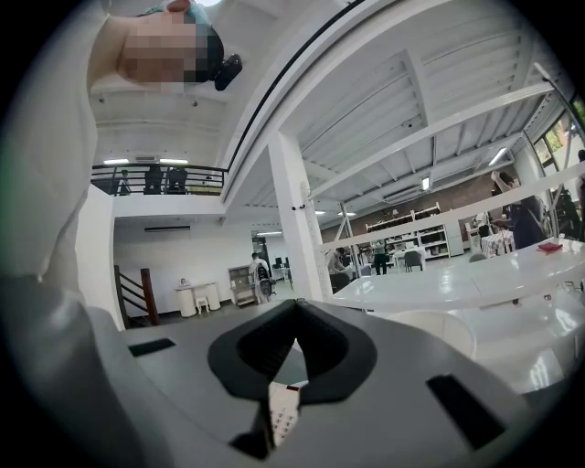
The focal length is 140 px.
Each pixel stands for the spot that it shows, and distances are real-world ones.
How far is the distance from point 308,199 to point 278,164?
0.476 meters

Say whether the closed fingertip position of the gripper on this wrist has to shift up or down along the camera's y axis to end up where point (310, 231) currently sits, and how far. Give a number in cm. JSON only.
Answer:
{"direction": "up", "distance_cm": 6.3}

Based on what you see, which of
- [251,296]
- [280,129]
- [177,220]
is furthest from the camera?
[251,296]

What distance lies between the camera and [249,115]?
302.3 cm

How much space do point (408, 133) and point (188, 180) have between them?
487.6 cm

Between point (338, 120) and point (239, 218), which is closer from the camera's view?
point (338, 120)

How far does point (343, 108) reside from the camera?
4.004 ft

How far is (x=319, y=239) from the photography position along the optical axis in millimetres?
1094

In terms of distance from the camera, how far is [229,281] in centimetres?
391.8

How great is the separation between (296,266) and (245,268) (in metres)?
3.681

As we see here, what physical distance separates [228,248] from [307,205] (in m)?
3.787

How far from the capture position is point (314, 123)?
143.8 centimetres

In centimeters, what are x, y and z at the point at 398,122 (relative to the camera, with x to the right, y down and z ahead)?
(147.9, -156.6, 137.2)

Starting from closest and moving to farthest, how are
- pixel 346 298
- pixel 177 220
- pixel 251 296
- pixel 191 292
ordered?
1. pixel 346 298
2. pixel 191 292
3. pixel 177 220
4. pixel 251 296

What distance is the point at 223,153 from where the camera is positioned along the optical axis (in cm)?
406.0

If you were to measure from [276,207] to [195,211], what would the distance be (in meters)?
2.197

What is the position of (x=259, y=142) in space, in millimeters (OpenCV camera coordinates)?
(-432, -1127, 1511)

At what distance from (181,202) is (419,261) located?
5947 mm

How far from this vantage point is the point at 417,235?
12.921ft

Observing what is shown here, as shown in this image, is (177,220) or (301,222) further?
(177,220)

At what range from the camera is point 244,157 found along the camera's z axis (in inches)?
73.04

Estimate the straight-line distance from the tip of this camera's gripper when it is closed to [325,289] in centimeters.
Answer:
103.4

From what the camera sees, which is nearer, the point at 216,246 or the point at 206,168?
the point at 206,168

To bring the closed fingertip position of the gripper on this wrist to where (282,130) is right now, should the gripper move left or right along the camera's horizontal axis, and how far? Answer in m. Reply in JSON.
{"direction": "left", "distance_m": 0.105}

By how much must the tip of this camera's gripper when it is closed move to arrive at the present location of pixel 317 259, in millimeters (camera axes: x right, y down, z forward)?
(192, 153, 959)

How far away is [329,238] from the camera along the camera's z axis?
555.9 cm

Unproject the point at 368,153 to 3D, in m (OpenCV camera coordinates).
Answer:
(1.345, -1.437, 2.111)
